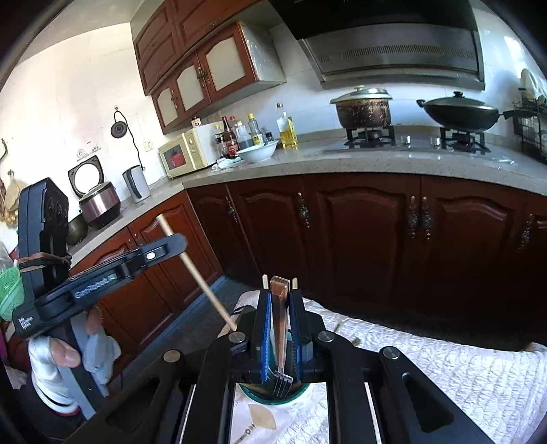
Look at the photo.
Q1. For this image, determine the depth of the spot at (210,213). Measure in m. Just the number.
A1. 1.151

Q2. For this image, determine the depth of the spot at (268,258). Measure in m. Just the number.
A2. 1.089

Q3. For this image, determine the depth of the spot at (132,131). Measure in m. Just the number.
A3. 1.196

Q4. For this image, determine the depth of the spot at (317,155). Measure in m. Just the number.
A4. 0.669

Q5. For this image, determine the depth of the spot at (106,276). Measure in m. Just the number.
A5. 0.102

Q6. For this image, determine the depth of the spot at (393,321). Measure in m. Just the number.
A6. 0.832

